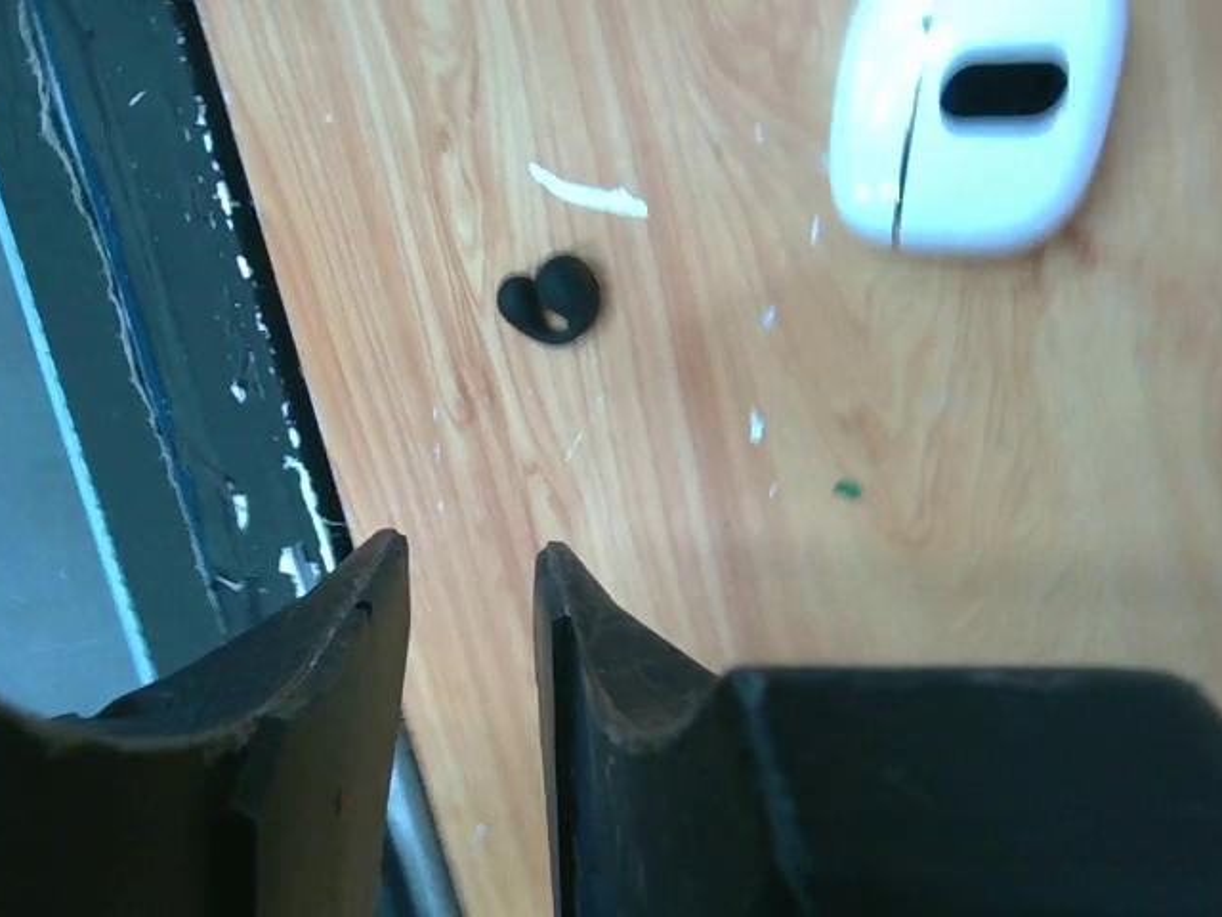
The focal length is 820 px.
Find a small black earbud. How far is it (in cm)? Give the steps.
Position in the image: (552, 304)
Edge pixels: (511, 322), (598, 283)
Apparent size = √((598 - 511)² + (322 - 283)²) = 95 px
Actual size ≈ 2.5 cm
Depth = focal length · actual size / apparent size = 820 · 2.5 / 95 = 21.6 cm
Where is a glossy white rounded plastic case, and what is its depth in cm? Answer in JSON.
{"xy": [957, 186], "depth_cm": 14.6}
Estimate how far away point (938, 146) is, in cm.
14.5
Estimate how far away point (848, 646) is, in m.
0.197
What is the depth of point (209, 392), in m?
0.291
